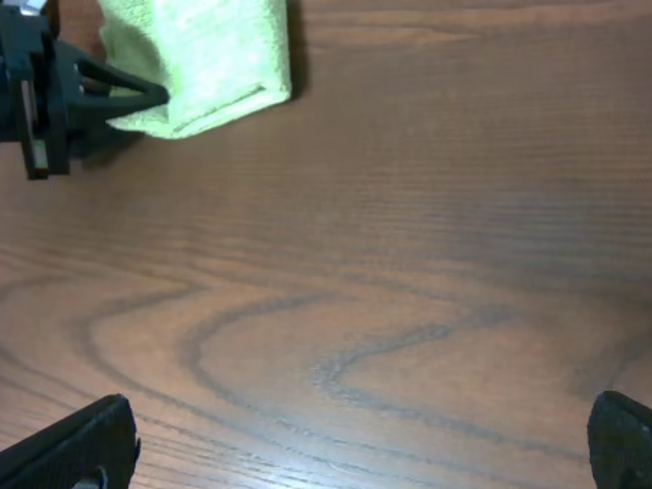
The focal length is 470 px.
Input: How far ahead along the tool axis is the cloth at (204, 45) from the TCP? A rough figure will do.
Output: 29cm in the pointing direction.
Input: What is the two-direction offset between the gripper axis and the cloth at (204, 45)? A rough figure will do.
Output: Move the gripper 11cm left and 7cm up.
